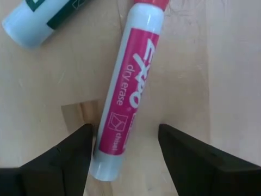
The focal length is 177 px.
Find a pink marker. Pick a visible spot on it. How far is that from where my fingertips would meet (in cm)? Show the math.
Where the fingertips would meet: at (126, 129), depth ≈ 10.9 cm
Pink marker: at (130, 92), depth ≈ 8.7 cm
Ahead = object depth − fingertip depth = 8.7 − 10.9 = -2.2 cm
Right of the fingertips ≈ 0.0 cm
Down from the fingertips ≈ -2.2 cm
Distance = √(ahead² + right² + down²) = √((-2.2)² + 0.0² + (-2.2)²) = 3.1 cm
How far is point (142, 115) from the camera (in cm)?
10.4
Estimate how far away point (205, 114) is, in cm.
10.2
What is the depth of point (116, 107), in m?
0.09
